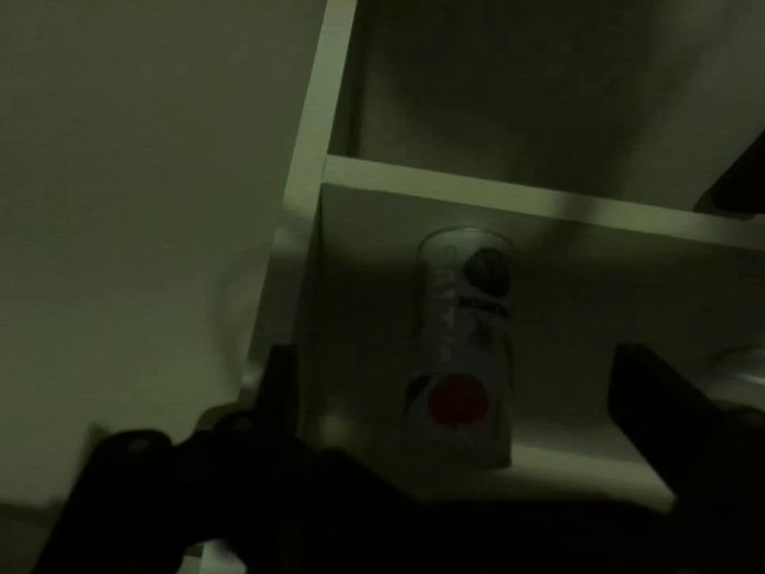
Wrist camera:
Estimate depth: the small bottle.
22 cm
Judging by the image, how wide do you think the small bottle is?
4 cm
